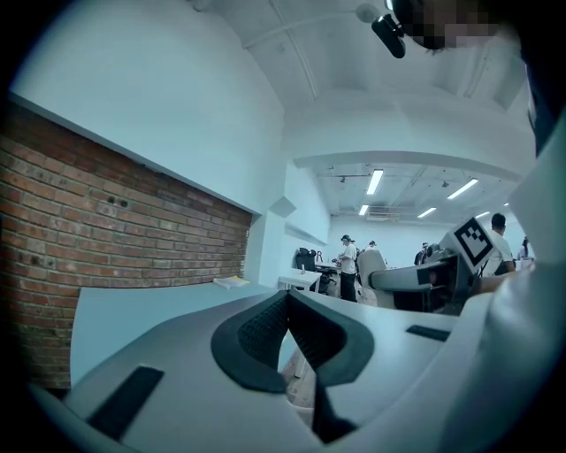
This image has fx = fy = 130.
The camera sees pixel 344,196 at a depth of 4.4 m.
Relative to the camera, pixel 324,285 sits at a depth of 2.5 m.
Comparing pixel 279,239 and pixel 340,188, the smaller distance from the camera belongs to pixel 279,239.
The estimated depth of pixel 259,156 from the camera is 1.3 m.
